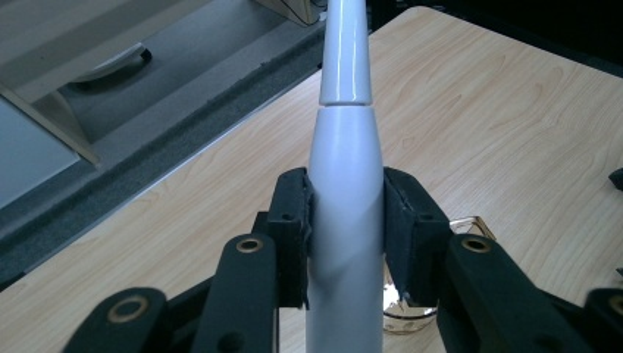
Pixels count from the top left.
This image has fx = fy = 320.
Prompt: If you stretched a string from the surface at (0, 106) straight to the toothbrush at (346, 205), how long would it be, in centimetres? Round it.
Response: 136 centimeters.

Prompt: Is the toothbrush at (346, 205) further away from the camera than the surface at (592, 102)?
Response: Nope.

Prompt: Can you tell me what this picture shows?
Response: A black two-fingered gripper holds a smooth, white, tapered object over a light wood-grain table, with a clear amber-tinted container behind it and a grey floor beyond the table.

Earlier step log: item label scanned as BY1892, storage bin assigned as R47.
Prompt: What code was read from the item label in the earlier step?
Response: The item label was scanned as BY1892.

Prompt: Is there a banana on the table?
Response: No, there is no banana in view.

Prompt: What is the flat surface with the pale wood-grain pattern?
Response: It is a tabletop.

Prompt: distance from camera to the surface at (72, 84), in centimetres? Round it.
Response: 163 centimeters.

